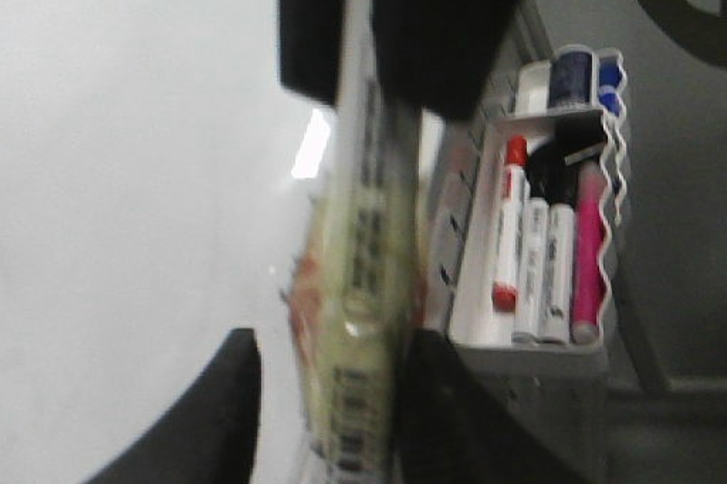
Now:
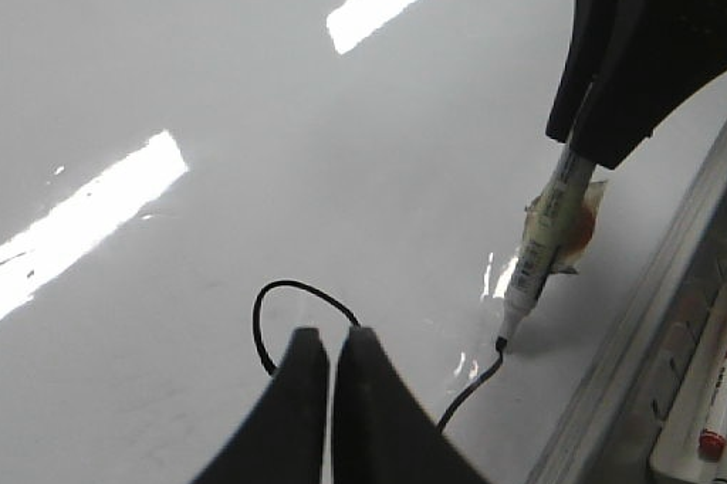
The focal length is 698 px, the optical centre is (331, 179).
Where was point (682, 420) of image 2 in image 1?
[472, 279]
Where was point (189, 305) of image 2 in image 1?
out of view
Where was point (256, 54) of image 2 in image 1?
out of view
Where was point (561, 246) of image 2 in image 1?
moved
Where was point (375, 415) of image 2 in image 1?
on the gripper
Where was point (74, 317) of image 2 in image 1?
out of view
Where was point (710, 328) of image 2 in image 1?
[483, 174]
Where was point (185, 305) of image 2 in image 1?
out of view
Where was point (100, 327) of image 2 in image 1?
out of view
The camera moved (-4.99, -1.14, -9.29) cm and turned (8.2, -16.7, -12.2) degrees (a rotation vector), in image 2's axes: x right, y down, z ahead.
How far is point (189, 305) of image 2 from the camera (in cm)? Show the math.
Match in image 1: out of view, so can't triangulate
Estimated depth ~ 29.1 cm
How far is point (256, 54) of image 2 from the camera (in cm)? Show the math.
Match in image 1: out of view, so can't triangulate
Estimated depth ~ 39.6 cm
